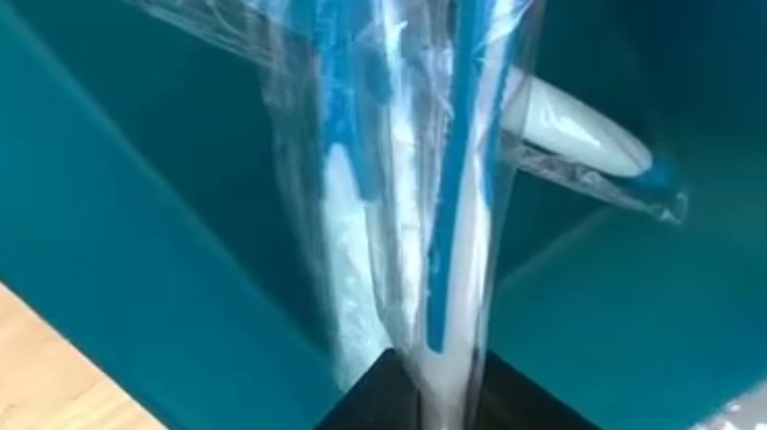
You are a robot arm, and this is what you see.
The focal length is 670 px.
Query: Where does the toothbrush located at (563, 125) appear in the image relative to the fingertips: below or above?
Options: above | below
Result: above
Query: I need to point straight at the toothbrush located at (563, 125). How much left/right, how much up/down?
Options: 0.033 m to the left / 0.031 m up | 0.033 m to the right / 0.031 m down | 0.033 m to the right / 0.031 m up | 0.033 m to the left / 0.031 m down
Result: 0.033 m to the right / 0.031 m up
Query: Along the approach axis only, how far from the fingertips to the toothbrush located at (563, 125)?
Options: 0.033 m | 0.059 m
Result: 0.059 m
